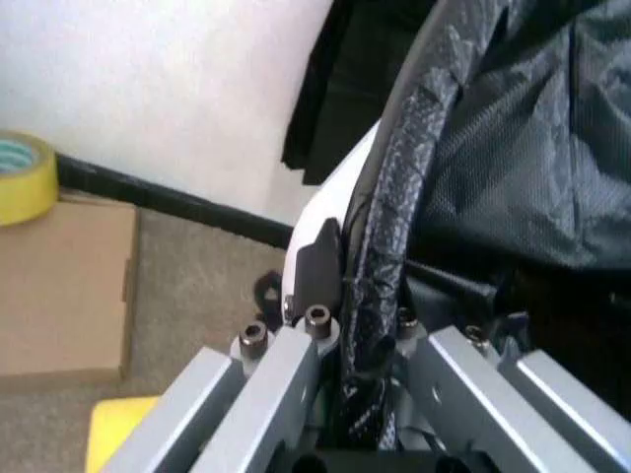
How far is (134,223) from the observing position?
48.1 centimetres

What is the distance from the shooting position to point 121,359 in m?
0.404

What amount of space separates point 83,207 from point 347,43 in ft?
1.337

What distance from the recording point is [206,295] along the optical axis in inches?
21.06

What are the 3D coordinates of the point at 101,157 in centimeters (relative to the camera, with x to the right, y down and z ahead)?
(-32.8, -9.3, 48.3)

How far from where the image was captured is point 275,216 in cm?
57.8

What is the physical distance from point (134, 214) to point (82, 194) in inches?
4.10

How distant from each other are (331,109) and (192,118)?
20.4cm

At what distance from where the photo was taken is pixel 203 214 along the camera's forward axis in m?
0.564

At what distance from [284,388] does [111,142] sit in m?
0.512

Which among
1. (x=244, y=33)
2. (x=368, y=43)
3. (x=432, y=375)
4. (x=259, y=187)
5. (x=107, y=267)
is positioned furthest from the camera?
(x=259, y=187)

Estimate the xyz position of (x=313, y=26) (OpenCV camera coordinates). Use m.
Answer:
(-0.002, -0.181, 0.360)

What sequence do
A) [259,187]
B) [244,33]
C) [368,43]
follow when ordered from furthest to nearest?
[259,187] → [244,33] → [368,43]

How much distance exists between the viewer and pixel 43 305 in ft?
1.269

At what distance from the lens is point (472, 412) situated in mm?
67

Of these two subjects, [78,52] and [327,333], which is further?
[78,52]

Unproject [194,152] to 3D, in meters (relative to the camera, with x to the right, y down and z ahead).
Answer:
(-0.182, -0.098, 0.480)

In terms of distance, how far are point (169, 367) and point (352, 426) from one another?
1.506 feet

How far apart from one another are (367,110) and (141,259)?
1.304 ft

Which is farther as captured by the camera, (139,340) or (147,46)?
(139,340)

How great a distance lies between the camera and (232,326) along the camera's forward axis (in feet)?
1.740

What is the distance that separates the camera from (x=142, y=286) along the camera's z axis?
500 mm

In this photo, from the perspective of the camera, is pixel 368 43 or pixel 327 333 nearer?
pixel 327 333
